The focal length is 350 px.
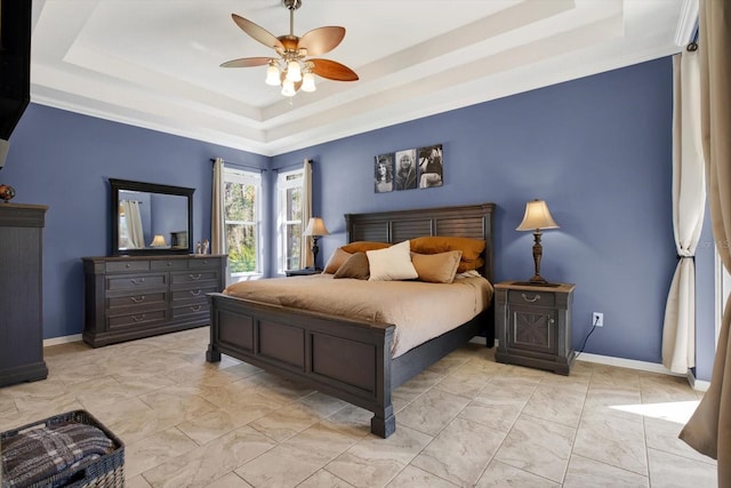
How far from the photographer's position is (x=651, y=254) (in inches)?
115

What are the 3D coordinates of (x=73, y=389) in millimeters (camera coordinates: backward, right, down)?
(-2668, -2223, 1105)

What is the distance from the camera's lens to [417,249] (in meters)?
3.91

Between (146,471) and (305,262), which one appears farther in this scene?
(305,262)

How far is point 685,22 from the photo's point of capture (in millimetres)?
2439

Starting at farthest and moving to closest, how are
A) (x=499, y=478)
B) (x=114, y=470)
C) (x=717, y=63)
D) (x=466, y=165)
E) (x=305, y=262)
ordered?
1. (x=305, y=262)
2. (x=466, y=165)
3. (x=499, y=478)
4. (x=114, y=470)
5. (x=717, y=63)

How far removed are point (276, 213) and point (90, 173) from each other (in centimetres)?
259

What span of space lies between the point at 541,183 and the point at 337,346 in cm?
258

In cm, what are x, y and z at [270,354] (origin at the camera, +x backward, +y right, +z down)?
(-272, -74, 86)

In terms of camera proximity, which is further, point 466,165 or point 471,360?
point 466,165

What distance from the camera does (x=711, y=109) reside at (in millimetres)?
1255

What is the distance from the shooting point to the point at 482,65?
11.1 feet

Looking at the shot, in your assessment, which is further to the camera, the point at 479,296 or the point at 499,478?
the point at 479,296

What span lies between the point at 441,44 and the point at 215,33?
2.08 metres

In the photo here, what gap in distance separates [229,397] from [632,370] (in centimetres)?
325

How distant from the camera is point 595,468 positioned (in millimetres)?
1723

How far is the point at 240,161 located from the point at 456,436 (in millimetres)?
5018

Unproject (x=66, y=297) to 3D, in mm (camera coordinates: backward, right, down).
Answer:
(-3934, -3355, 603)

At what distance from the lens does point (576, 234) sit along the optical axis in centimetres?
326

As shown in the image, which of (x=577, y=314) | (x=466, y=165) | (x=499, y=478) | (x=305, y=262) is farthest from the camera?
(x=305, y=262)

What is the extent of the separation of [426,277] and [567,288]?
117cm

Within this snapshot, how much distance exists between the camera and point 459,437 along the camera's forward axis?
1995mm

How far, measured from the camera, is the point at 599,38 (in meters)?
2.78
